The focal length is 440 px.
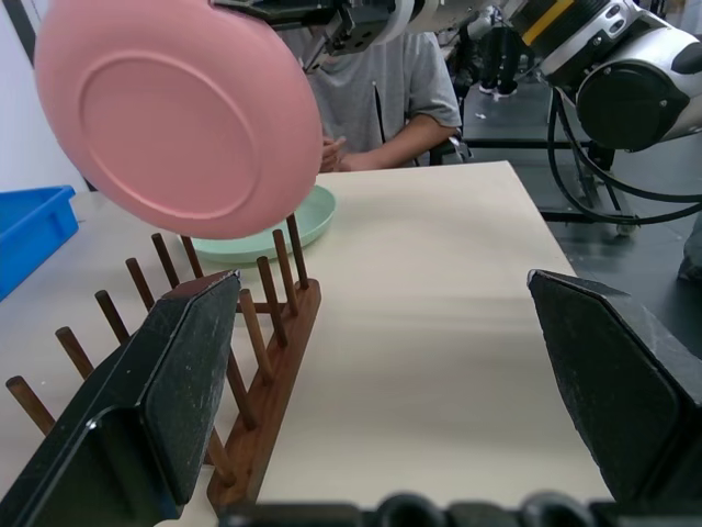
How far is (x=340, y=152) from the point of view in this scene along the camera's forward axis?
98.2 centimetres

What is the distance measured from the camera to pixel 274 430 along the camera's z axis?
0.910ft

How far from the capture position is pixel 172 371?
2.63 inches

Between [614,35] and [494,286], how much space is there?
0.21 m

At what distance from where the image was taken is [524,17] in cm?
29.0

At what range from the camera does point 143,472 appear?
6.4 centimetres

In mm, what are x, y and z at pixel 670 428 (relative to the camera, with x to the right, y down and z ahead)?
(46, 23, 61)

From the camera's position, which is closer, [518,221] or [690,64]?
[690,64]

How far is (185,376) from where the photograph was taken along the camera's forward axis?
71 millimetres

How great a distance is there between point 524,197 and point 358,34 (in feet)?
1.16

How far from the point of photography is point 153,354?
0.217 ft

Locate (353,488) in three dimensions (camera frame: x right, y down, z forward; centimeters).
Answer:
(0.3, 12.7, 24.5)

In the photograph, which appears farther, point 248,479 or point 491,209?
point 491,209

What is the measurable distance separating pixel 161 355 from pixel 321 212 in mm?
466

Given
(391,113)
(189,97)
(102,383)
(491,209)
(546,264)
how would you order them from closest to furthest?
1. (102,383)
2. (189,97)
3. (546,264)
4. (491,209)
5. (391,113)

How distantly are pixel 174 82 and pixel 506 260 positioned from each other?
325 millimetres

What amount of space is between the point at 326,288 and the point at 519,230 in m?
0.22

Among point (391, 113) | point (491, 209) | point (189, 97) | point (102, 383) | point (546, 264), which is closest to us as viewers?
point (102, 383)

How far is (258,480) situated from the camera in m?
0.25

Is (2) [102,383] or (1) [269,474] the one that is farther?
(1) [269,474]

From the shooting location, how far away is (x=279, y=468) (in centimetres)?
26.0

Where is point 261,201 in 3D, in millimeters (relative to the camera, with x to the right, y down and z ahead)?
(-58, -42, 285)
